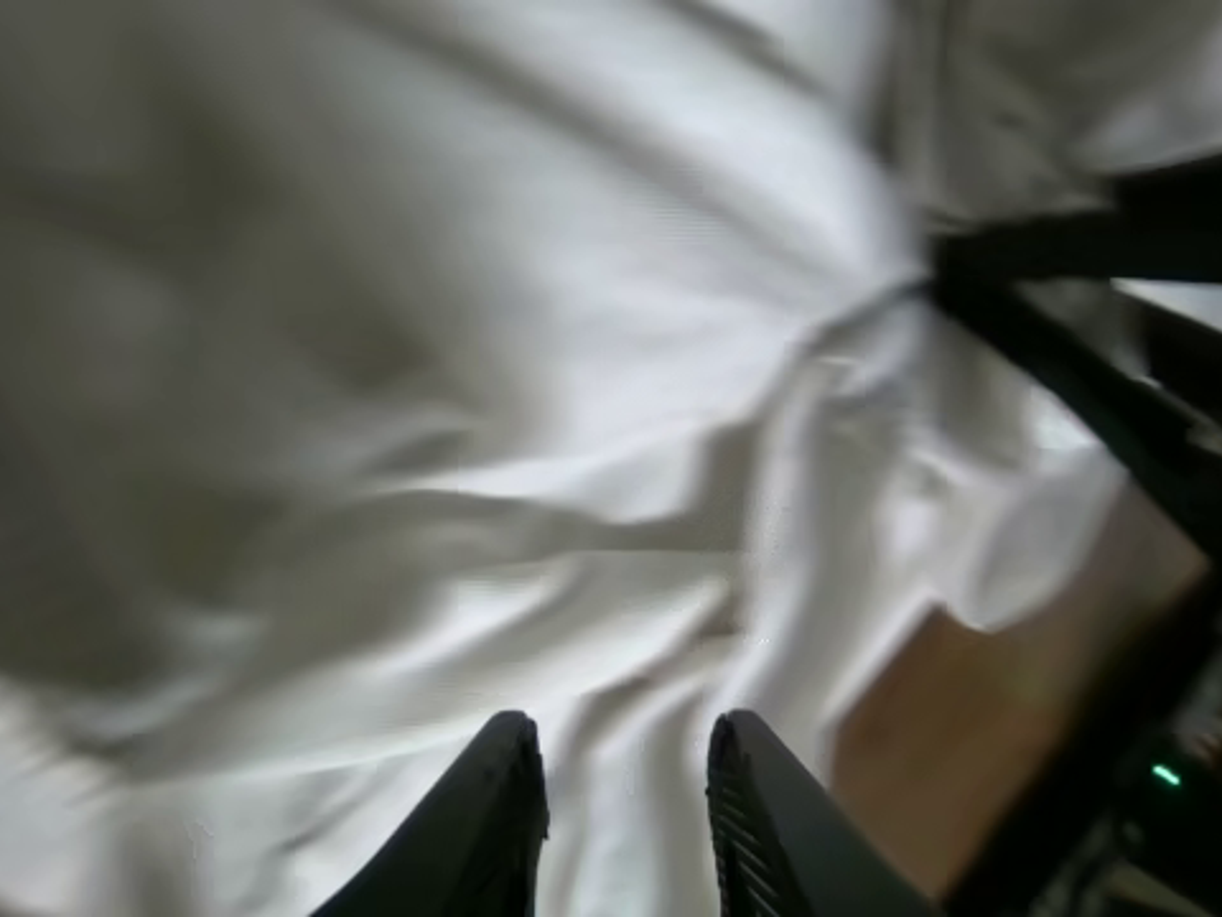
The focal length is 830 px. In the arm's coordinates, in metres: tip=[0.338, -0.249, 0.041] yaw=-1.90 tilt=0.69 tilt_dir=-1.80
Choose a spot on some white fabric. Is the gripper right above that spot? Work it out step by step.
White fabric: pixel (403, 398)
Spot straight below the gripper: (439, 593)
Gap right in the picture ≈ -0.002 m
Gap up in the picture ≈ 0.032 m
Picture right, in the arm's axes = (cos(yaw), sin(yaw)) = (cos(-1.90), sin(-1.90)) = (-0.323, -0.946)
Picture up, in the arm's axes = (-sin(yaw), cos(yaw)) = (0.946, -0.323)
Move = gap right × picture right + gap up × picture up = -0.002 × (-0.323, -0.946) + 0.032 × (0.946, -0.323) = (0.031, -0.008) m
Target = tip + move = (0.338, -0.249) + (0.031, -0.008) = (0.369, -0.257) m
Distance to move = √(0.031² + (-0.008)²) = 0.032 m
Lined up (within 0.02 m)? 0.032 ≥ 0.02, so no
